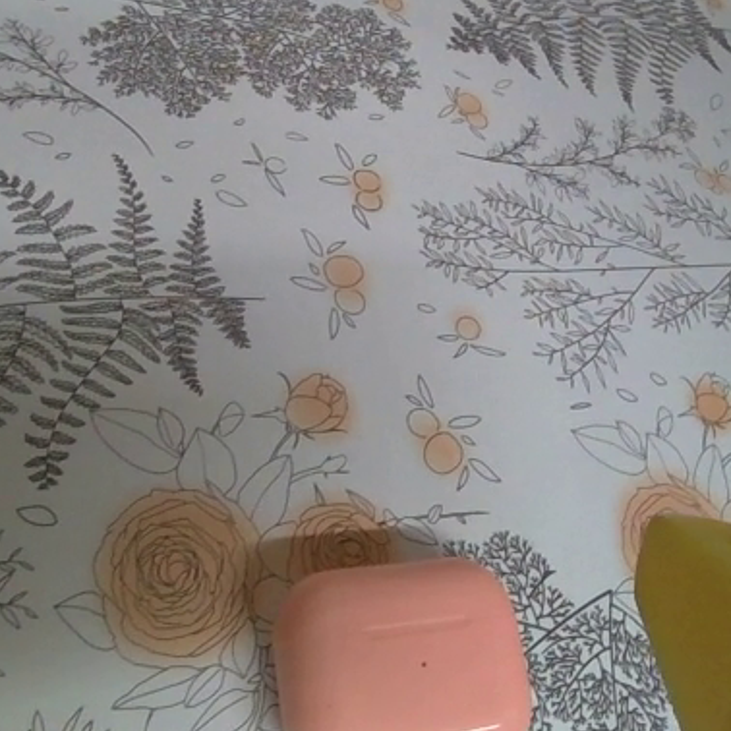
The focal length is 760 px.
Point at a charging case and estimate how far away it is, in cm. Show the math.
Pixel: (397, 650)
Endpoints: (273, 649), (523, 649)
Apparent span = 523 - 273 = 250 px
True span ≈ 5.9 cm
Depth = focal length * true span / apparent span = 760 * 5.9 / 250 = 17.9 cm
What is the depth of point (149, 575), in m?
0.18
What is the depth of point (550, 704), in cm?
19.0
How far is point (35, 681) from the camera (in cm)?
16.2
